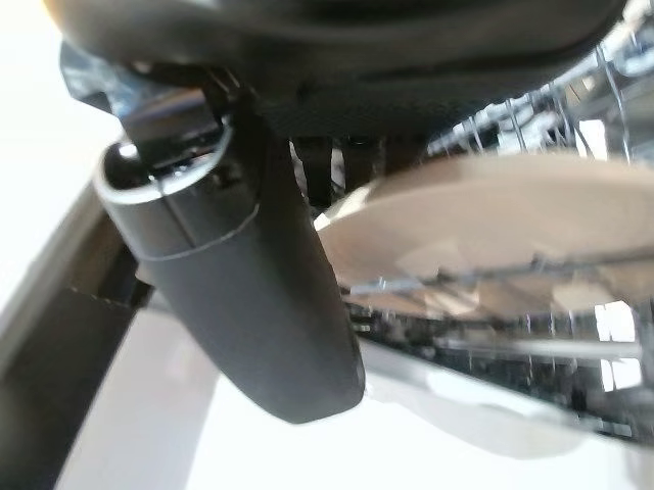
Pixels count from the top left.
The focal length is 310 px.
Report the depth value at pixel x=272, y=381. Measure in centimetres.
8.5 cm.
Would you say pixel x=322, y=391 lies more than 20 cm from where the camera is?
No.
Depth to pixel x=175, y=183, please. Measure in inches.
2.0 in.
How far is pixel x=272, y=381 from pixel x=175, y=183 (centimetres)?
5.8 cm.
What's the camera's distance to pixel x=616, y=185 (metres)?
0.084 m.
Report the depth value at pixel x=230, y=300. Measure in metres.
0.067 m.
